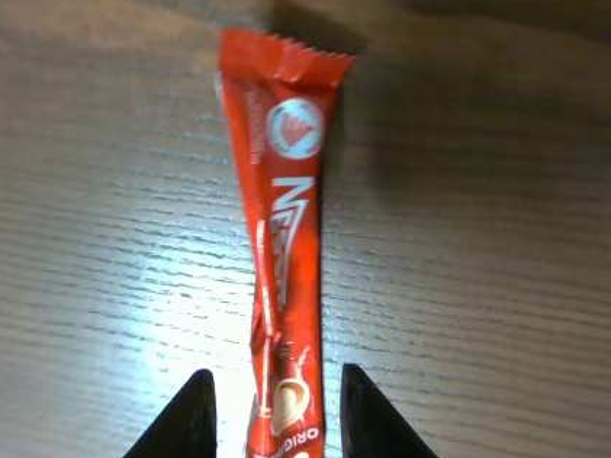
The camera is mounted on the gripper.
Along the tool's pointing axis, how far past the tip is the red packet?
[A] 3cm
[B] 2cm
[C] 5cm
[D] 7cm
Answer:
C
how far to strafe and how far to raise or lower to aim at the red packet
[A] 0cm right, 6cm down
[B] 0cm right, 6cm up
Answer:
B
